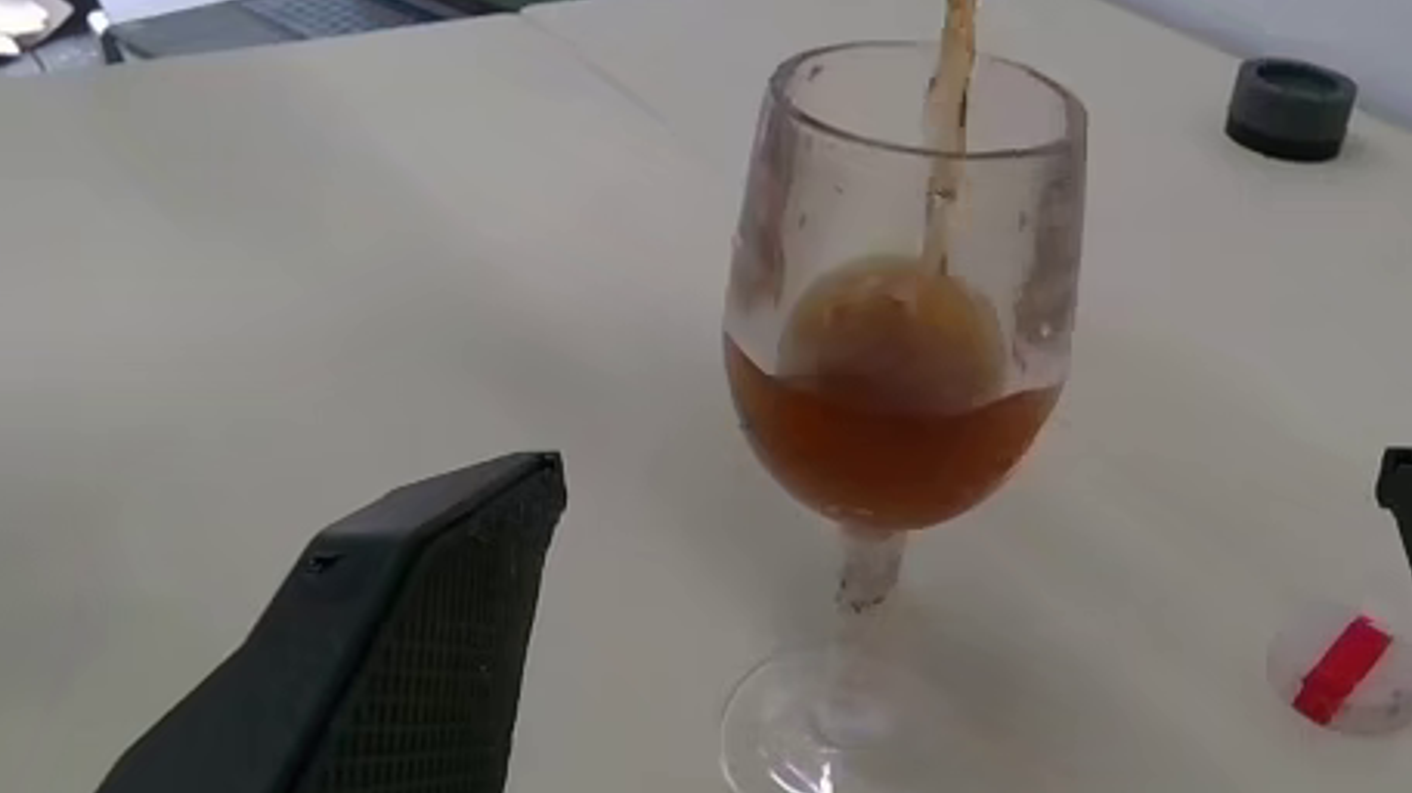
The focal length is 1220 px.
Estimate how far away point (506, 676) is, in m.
0.089
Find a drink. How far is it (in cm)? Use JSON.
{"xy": [890, 429], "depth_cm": 22.8}
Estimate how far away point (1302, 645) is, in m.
0.340
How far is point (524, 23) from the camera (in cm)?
72.2
